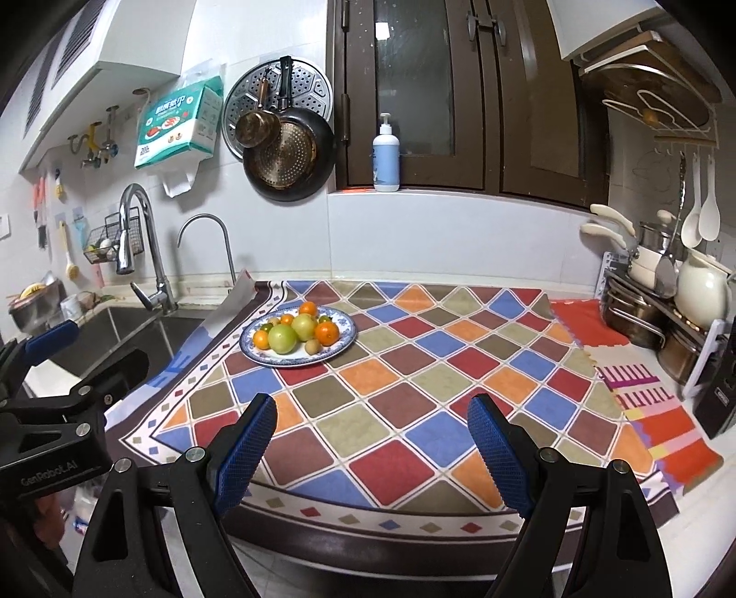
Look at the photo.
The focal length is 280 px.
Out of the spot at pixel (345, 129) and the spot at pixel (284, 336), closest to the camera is the spot at pixel (284, 336).
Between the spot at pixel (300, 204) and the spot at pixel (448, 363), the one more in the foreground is the spot at pixel (448, 363).
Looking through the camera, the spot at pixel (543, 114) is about 19.1in away.
